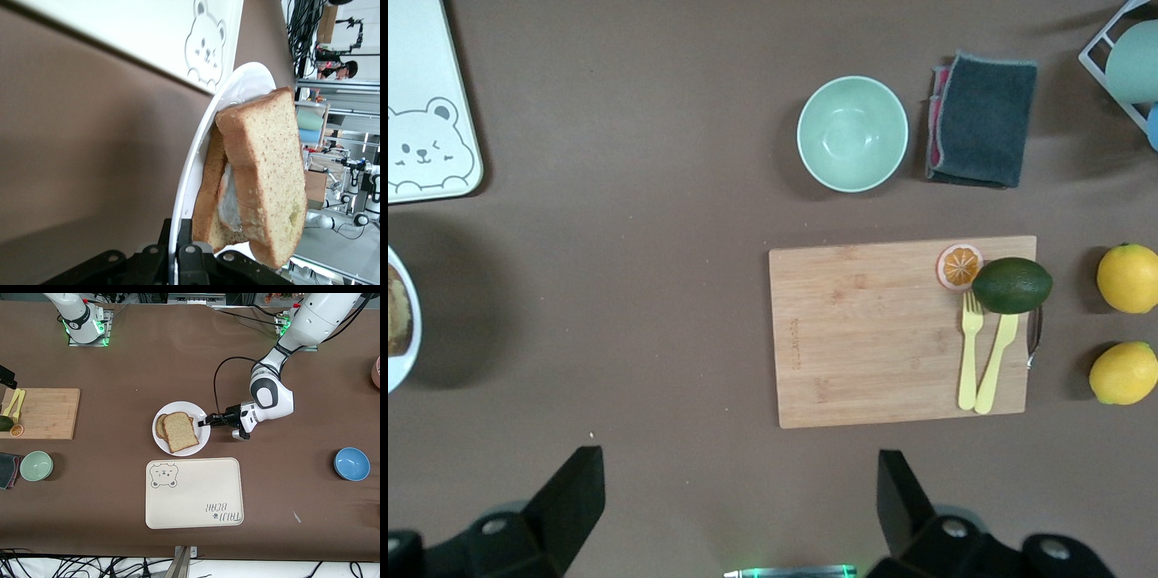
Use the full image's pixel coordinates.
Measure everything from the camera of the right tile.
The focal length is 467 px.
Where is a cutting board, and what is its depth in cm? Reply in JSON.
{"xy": [901, 332], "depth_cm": 59.1}
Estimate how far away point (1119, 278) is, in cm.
54.9
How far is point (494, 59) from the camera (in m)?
0.53
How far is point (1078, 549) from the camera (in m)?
0.10
